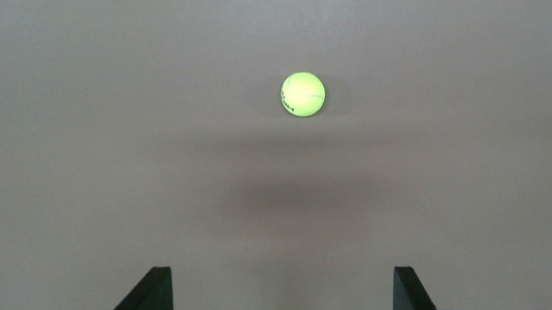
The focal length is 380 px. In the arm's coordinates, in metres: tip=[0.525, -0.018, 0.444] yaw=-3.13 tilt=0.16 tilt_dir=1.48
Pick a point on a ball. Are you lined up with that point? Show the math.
Ball: pixel (302, 93)
Going straight down, the gripper lands at: (304, 107)
Offset right in the image ≈ -0.002 m
Offset up in the image ≈ 0.022 m
Image right, in the arm's axes = (cos(yaw), sin(yaw)) = (cos(-3.13), sin(-3.13)) = (-1.000, -0.012)
Image up, in the arm's axes = (-sin(yaw), cos(yaw)) = (0.012, -1.000)
Move = offset right * image right + offset up * image up = -0.002 * (-1.000, -0.012) + 0.022 * (0.012, -1.000) = (0.002, -0.022) m
Target = tip + move = (0.525, -0.018) + (0.002, -0.022) = (0.527, -0.040) m
Length of the move = sqrt(0.002^2 + (-0.022)^2) = 0.022 m
Lined up (within 0.02 m)? 0.022 >= 0.02, so no
